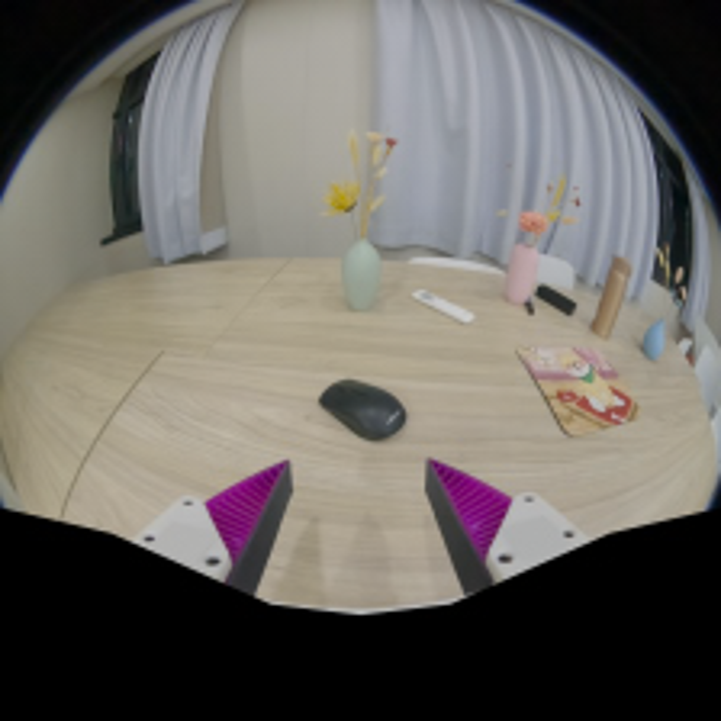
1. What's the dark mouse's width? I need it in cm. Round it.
5
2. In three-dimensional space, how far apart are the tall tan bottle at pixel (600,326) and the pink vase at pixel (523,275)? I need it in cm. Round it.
26
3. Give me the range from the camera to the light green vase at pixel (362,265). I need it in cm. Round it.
47
